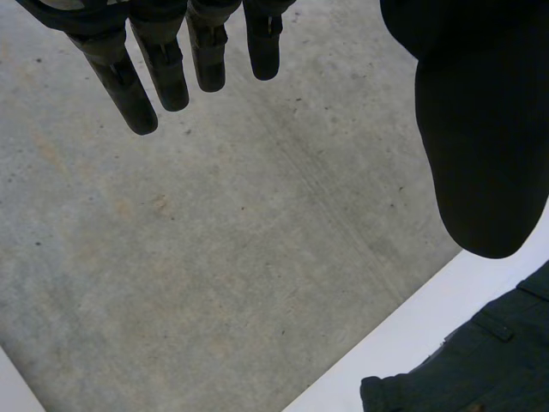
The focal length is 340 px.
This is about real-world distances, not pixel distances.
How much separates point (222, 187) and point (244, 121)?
0.433ft

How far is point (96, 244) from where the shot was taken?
1.848 ft

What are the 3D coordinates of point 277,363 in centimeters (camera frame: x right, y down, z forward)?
(0.4, 26.9, 58.3)

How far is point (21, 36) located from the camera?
59.2cm

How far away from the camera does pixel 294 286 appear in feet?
1.98

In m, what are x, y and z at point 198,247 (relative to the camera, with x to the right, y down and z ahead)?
(-0.134, 0.068, 0.587)

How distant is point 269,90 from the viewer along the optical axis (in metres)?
0.65

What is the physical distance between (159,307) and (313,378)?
0.29m

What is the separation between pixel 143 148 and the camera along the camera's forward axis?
0.59 meters

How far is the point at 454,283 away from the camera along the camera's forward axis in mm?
580

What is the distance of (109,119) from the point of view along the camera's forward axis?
593 mm

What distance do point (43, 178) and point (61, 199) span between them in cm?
4.6

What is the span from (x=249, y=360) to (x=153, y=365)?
0.16 metres

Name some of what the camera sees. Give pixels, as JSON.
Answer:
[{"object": "garment", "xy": [480, 360]}]

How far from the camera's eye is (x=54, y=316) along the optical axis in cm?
54.0
